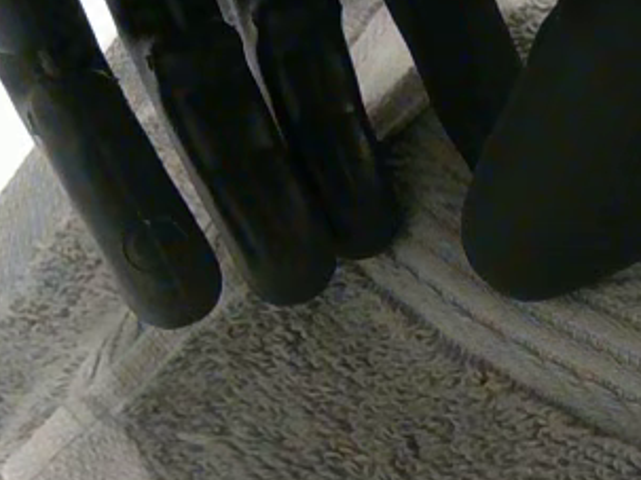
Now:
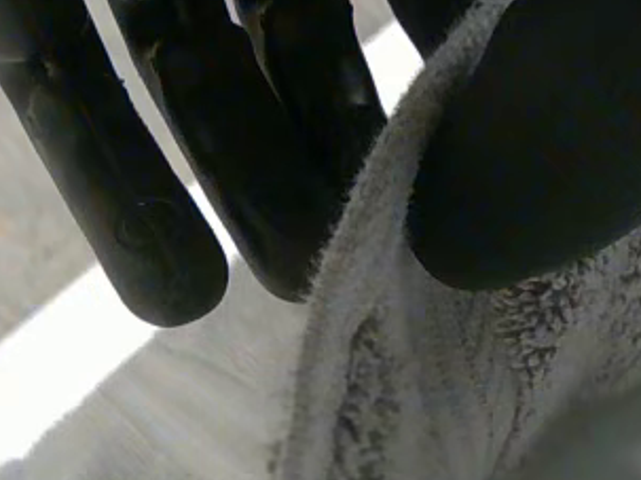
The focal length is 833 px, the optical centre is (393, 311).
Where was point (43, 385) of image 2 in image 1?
out of view
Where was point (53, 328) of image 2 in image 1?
out of view
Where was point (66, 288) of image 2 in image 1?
out of view
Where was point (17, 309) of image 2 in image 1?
out of view
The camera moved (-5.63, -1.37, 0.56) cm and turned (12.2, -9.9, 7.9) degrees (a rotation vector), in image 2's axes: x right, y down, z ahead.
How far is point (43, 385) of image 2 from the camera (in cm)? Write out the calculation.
Match in image 1: out of view, so can't triangulate
Estimated depth ≈ 55.0 cm
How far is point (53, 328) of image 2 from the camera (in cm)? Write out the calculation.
Match in image 1: out of view, so can't triangulate
Estimated depth ≈ 60.9 cm
